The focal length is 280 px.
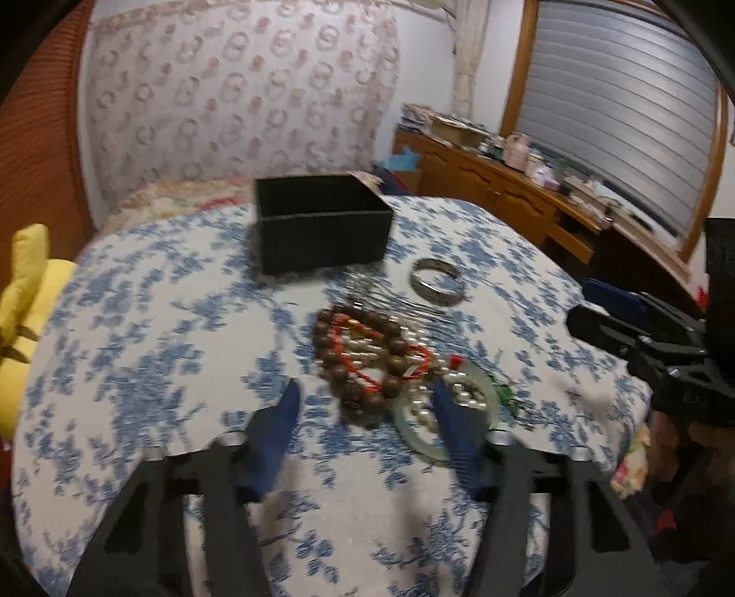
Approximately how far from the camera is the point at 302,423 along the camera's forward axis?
0.507 feet

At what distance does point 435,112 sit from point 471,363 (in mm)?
2334

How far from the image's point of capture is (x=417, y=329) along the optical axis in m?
0.221

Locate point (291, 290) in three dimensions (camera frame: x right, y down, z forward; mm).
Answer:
(-66, -19, 239)

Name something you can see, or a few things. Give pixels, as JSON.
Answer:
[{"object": "brown bead bracelet", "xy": [363, 358]}]

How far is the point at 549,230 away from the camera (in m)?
1.123

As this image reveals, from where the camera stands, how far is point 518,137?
51.13 inches

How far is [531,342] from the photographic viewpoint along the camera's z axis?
0.235 metres

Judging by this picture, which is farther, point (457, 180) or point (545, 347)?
point (457, 180)

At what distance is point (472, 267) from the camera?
0.316 metres

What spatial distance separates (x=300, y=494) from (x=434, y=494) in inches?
2.88

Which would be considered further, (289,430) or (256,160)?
(256,160)

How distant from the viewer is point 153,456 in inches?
2.25

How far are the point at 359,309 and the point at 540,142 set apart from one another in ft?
6.567

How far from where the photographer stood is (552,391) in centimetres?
19.4

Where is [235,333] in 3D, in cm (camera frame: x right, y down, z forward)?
(-9.8, 1.5, 19.5)

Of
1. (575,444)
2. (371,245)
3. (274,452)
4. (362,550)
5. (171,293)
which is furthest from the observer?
(371,245)

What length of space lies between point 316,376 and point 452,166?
181.1cm
